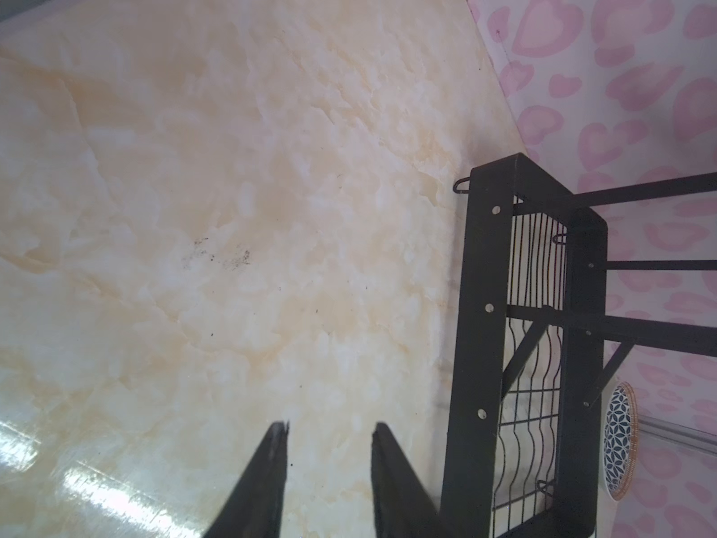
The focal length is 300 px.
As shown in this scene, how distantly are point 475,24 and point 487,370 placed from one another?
0.415 metres

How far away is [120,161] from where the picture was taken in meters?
0.172

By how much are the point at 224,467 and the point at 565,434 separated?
49.3 cm

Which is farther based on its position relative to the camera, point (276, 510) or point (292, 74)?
point (292, 74)

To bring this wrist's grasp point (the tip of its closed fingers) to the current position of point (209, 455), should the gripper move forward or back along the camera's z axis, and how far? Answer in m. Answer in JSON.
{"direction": "forward", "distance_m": 0.108}

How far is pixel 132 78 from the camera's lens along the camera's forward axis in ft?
0.580

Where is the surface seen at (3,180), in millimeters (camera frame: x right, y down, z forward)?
(-188, -44, 140)

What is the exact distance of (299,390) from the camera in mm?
246

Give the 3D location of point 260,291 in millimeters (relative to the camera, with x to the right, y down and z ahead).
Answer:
(-77, 16, 227)

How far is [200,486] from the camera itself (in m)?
0.198

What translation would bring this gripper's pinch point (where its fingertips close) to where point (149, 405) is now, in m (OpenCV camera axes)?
(-0.125, 0.032, 0.085)

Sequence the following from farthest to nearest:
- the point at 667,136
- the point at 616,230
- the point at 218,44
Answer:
the point at 616,230
the point at 667,136
the point at 218,44

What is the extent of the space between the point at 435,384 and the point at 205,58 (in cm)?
36.0

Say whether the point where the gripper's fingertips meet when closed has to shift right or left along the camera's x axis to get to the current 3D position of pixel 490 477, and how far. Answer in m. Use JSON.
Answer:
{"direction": "right", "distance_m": 0.124}

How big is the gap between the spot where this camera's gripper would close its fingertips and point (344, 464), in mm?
213

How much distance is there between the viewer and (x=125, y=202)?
17.4 centimetres

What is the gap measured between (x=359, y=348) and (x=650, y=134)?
0.482m

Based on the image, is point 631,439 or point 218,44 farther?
point 631,439

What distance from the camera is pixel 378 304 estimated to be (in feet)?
0.992

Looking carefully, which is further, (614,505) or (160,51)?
(614,505)

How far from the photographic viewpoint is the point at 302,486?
0.247 meters

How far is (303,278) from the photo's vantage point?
251 mm

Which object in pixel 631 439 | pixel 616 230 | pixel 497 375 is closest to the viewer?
pixel 497 375

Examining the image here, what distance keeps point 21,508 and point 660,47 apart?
2.234 ft

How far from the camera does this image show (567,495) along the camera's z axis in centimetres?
46.5

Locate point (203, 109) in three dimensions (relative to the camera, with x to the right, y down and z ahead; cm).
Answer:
(-11.1, -10.6, 20.3)

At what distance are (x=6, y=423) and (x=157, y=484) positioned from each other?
8.8 centimetres
